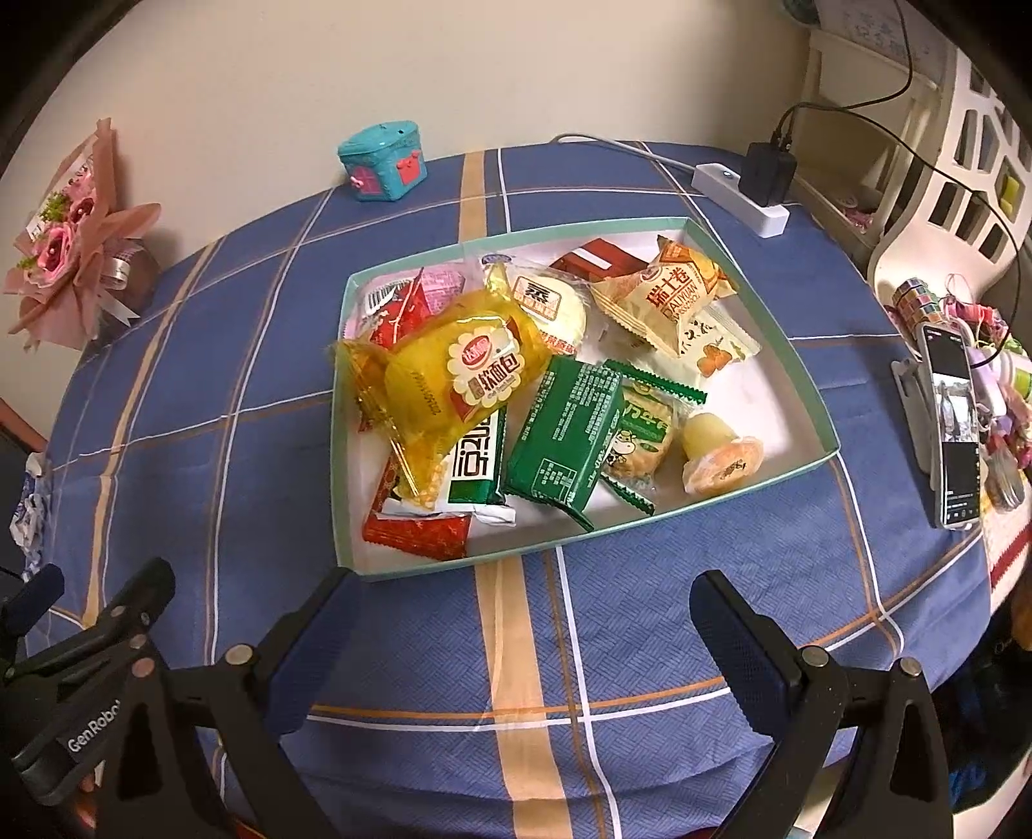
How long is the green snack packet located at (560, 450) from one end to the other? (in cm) About 7.0 cm, I think.
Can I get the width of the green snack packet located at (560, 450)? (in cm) Maybe 4.2 cm.
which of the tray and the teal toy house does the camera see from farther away The teal toy house lies farther out.
